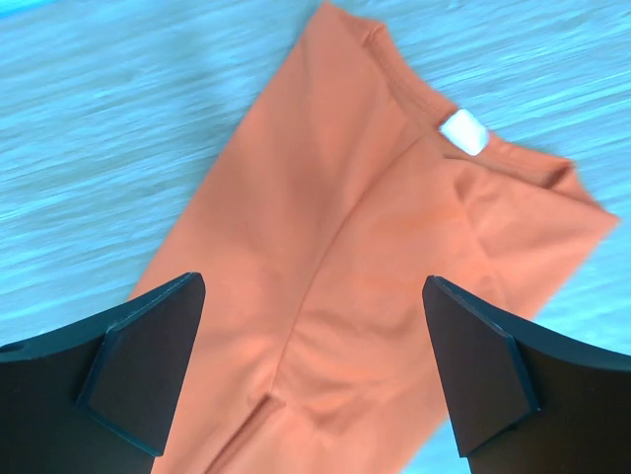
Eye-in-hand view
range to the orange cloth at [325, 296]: 25.1 cm
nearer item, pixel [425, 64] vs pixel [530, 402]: pixel [530, 402]
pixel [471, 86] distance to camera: 23.4 cm
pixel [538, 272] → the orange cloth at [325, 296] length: 14.0 cm
